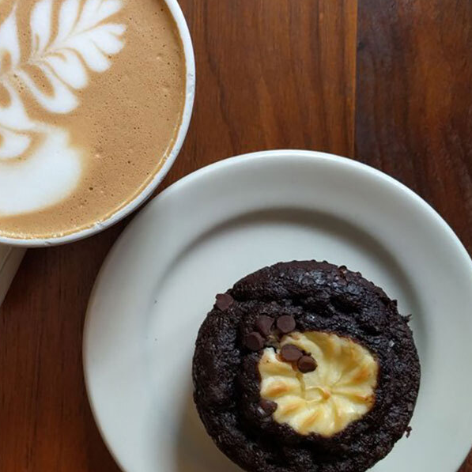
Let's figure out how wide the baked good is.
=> around 2.9 in
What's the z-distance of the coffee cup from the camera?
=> around 12.5 in
